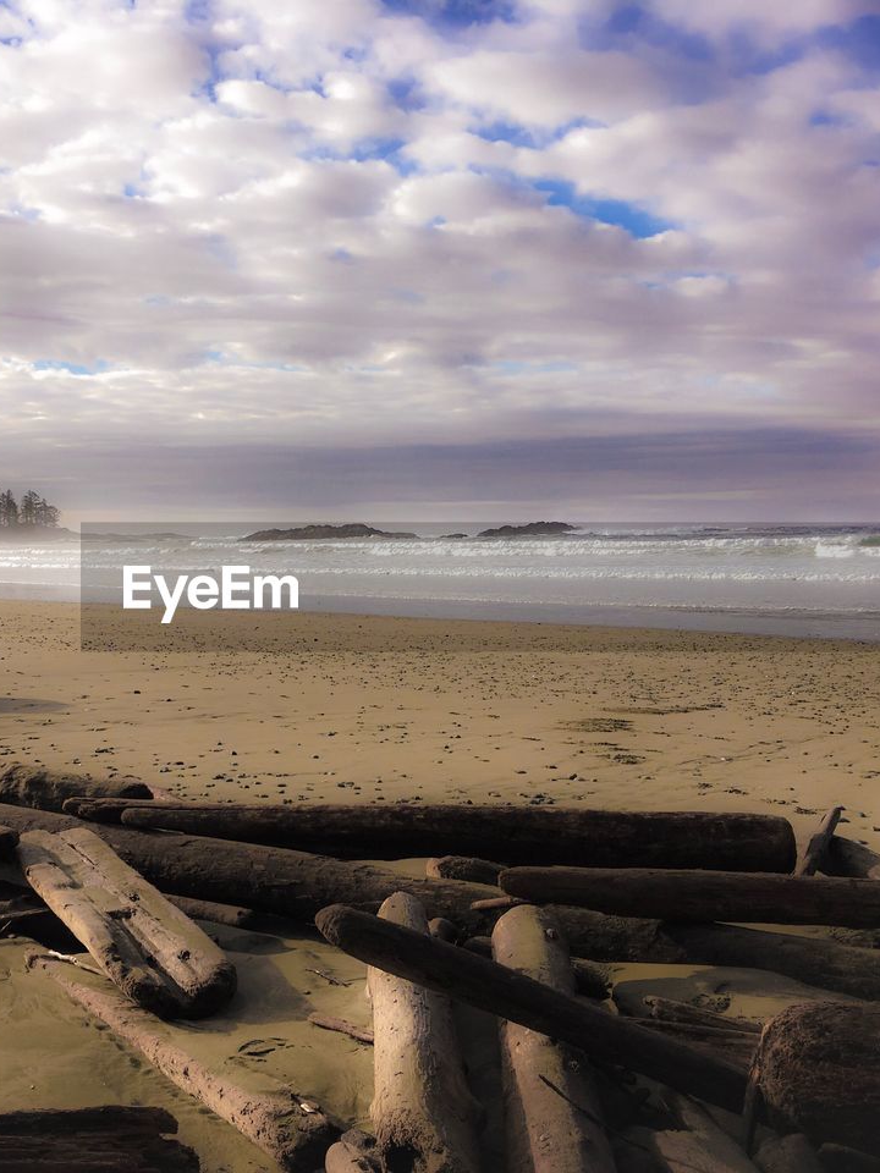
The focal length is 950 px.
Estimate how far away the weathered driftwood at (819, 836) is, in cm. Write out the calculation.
Edge pixels: (837, 805), (802, 876)
True size ≈ 42.1 cm
Size in pixels = √((837 − 802)² + (876 − 805)²) = 79 px
Distance = focal length × true size / size in pixels = 950 × 42.1 / 79 = 506.3 cm
